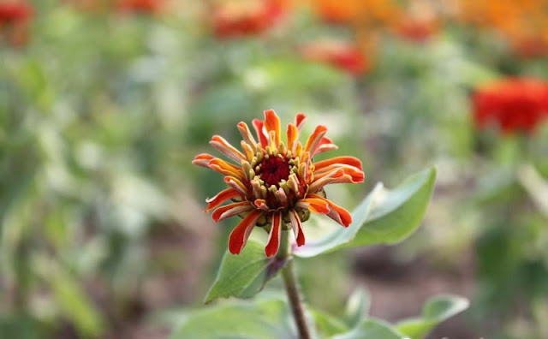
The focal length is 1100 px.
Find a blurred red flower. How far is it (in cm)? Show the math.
Location: (337, 56)
Edge pixels: (303, 46), (369, 64)
Size in pixels = √((369 - 303)² + (64 - 46)²) = 68 px
Physical size ≈ 5.4 cm
Depth = focal length · physical size / size in pixels = 1100 · 5.4 / 68 = 87.4 cm
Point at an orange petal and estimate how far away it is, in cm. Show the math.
Location: (346, 170)
Edge pixels: (315, 171), (365, 175)
Size in pixels = √((365 - 315)² + (175 - 171)²) = 50 px
Physical size ≈ 1.6 cm
Depth = focal length · physical size / size in pixels = 1100 · 1.6 / 50 = 35.2 cm
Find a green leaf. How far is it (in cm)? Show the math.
Location: (380, 217)
Edge pixels: (303, 257), (433, 187)
Size in pixels = √((433 - 303)² + (257 - 187)²) = 148 px
Physical size ≈ 5.1 cm
Depth = focal length · physical size / size in pixels = 1100 · 5.1 / 148 = 37.9 cm
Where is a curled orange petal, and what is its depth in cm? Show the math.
Location: (242, 232)
Edge pixels: (230, 252), (256, 210)
Size in pixels = √((256 - 230)² + (252 - 210)²) = 49 px
Physical size ≈ 1.5 cm
Depth = focal length · physical size / size in pixels = 1100 · 1.5 / 49 = 33.7 cm
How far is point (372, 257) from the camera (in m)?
1.061
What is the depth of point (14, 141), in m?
0.690
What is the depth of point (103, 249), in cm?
88.3
